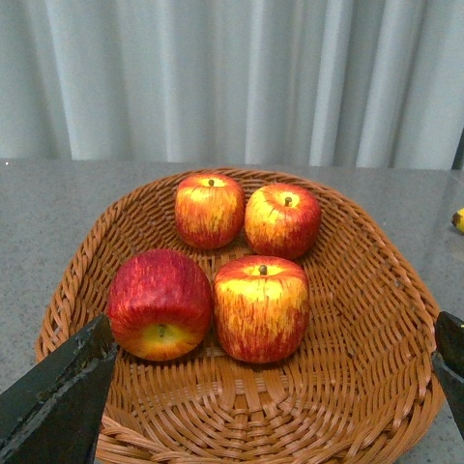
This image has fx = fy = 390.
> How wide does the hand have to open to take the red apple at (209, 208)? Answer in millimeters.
65
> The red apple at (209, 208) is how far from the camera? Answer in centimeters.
35.5
